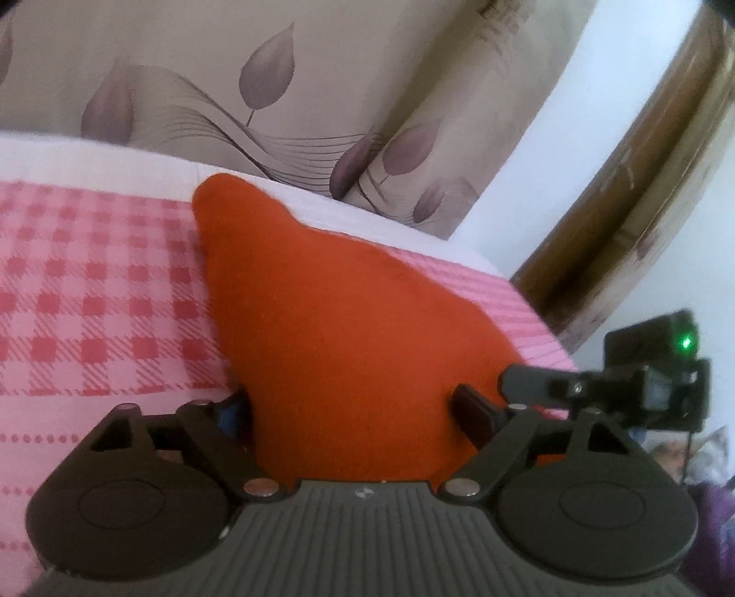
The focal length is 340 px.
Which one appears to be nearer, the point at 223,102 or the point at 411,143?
the point at 223,102

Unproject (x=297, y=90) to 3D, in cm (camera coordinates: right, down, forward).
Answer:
(-6.4, -21.4, 28.6)

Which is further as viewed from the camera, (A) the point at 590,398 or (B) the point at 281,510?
(A) the point at 590,398

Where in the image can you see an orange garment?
(331, 322)

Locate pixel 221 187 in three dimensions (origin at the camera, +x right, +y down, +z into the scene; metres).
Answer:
(-0.080, -0.068, 0.175)

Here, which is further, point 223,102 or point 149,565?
point 223,102

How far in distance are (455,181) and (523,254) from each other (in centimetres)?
43.8

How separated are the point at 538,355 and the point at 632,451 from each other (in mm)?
392

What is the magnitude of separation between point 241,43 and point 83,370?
0.284m

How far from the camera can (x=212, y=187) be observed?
0.176m

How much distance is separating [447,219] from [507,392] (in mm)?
440

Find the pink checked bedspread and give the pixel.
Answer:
(92, 299)

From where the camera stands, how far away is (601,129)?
57.6 centimetres

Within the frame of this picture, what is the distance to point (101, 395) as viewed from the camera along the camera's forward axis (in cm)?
10.2

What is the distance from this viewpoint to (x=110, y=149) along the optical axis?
21.3 centimetres

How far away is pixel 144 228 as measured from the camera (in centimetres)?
17.8

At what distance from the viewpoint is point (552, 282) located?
110.9 centimetres

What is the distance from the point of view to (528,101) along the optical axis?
403 mm

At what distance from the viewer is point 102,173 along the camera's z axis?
0.614 ft
